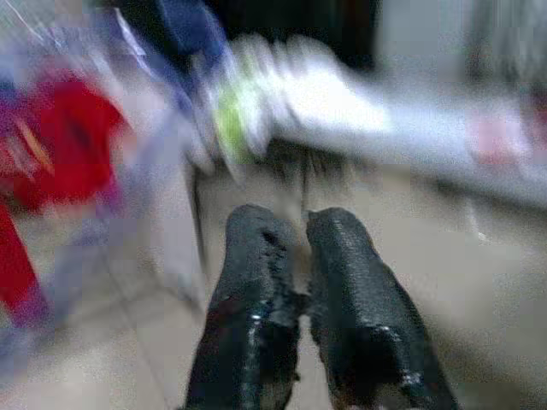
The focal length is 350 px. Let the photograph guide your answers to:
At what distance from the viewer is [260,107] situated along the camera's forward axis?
0.791 metres

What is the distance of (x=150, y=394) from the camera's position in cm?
87.9

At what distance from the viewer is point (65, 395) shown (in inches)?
34.66
